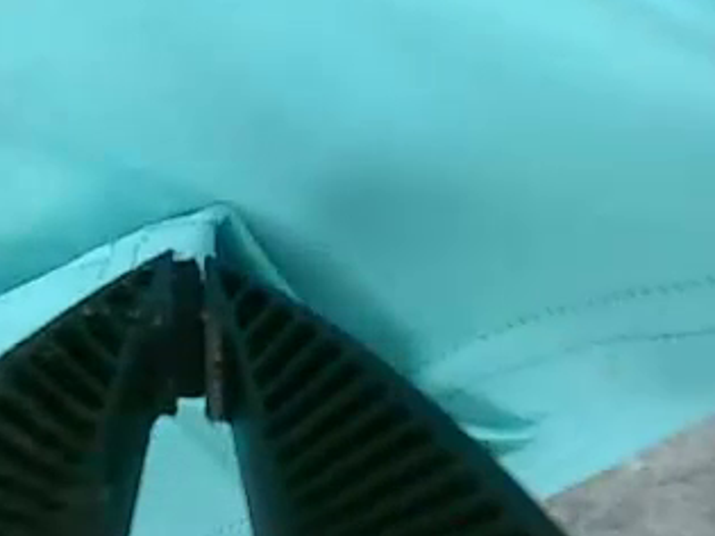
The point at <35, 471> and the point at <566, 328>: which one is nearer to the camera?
the point at <35, 471>
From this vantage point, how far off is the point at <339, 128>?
14.1 centimetres
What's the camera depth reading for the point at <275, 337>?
11.6 centimetres
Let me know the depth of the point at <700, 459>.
21.6 centimetres
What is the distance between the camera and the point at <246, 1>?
12.9 centimetres
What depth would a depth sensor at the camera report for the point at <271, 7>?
13.0 centimetres
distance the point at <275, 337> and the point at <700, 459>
12.9 centimetres
